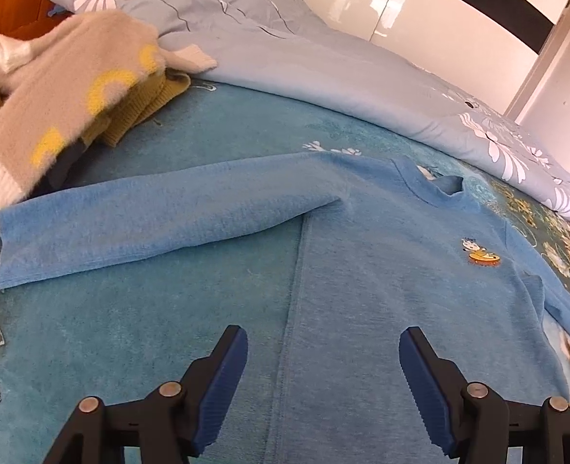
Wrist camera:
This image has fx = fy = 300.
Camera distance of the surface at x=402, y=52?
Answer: 1.440 m.
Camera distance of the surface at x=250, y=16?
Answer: 0.701 m.
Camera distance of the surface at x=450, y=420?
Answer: 0.057 m.
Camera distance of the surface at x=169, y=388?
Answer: 0.074 m.
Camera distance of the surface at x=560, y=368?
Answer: 0.192 m.
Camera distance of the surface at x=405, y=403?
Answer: 0.170 m.
